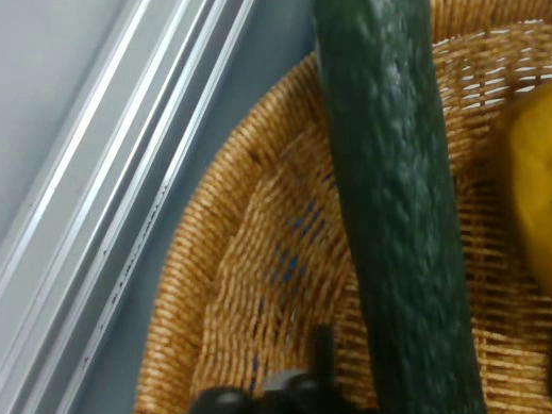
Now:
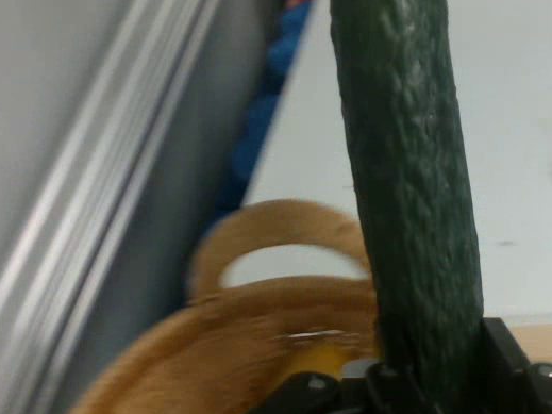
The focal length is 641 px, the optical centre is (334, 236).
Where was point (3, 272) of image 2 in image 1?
[105, 33]
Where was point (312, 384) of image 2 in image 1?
on the gripper
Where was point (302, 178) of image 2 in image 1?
out of view
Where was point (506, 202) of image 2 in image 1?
out of view
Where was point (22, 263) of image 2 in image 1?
[128, 25]
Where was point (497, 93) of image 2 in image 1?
out of view
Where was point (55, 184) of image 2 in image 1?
out of view
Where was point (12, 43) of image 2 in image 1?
out of view
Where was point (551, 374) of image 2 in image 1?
on the gripper
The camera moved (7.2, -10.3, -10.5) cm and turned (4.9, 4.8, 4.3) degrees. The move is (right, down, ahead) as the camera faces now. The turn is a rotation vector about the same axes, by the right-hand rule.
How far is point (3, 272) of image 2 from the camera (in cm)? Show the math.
Same point in image 1: (105, 33)
Lens distortion: small
With the camera's turn undone = (105, 33) rotated by (-4.9, -4.8, -4.3) degrees = (35, 106)
Shift in y = 106 - 272 = -166 px
Pixels from centre = 106 - 236 = -130 px
Depth = (focal length * move down - pixels from centre * move ahead) / shift = (641 * (-10.3) - (-130) * (-10.5)) / (-166) = (-6602.3 - 1365) / (-166) = -7967.3 / (-166) = 48.0 cm
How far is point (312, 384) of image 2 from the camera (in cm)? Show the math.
Same point in image 1: it moves with the camera, so can't triangulate
Estimated depth ≈ 13.4 cm
